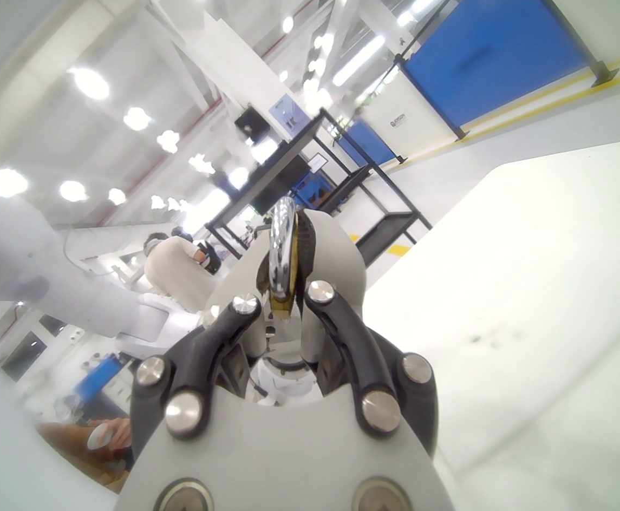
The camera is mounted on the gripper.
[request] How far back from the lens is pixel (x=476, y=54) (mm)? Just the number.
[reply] 2062
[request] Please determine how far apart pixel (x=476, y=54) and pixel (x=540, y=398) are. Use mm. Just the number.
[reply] 2831
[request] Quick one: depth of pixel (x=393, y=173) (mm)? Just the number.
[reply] 3841
